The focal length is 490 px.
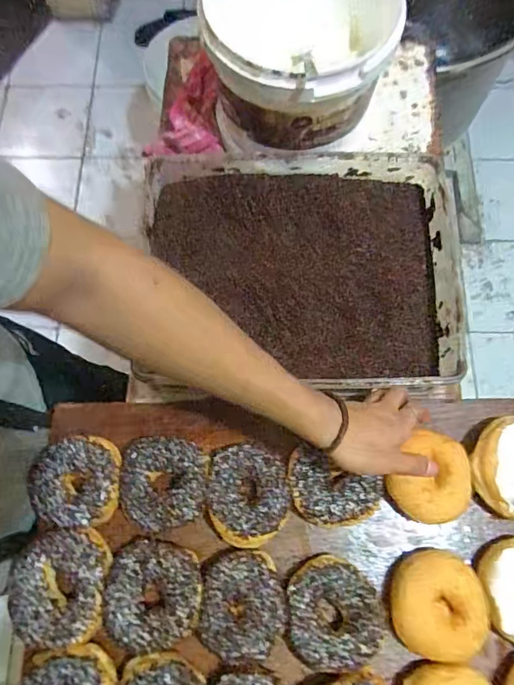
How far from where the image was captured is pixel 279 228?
0.606 meters

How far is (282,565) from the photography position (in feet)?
1.660

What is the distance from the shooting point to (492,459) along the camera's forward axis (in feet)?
1.666

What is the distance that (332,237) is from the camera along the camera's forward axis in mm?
602

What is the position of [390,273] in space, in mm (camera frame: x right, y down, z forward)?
(161, -84, 590)

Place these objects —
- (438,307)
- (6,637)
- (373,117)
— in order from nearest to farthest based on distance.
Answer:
(438,307) < (373,117) < (6,637)

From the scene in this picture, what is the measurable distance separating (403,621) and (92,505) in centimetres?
33.1

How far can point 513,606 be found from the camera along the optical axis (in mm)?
476

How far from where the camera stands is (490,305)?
1.506 meters

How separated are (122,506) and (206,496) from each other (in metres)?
0.088

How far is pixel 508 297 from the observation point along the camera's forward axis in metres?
1.514

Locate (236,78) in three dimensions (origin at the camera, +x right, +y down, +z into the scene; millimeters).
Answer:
(-22, -280, 516)

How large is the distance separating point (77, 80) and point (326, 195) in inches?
64.33

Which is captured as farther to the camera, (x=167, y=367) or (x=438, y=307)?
(x=438, y=307)

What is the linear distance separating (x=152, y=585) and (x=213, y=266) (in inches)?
13.97

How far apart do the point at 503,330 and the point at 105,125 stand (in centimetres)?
151.4

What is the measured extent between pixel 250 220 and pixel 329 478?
1.062 ft

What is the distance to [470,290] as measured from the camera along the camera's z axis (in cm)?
151.0

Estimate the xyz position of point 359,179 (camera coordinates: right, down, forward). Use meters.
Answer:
(0.131, -0.209, 0.625)

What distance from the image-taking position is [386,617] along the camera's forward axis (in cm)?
48.7

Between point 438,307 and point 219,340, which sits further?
point 438,307

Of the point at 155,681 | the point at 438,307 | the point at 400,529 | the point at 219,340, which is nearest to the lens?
the point at 219,340

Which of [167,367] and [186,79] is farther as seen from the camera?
[186,79]
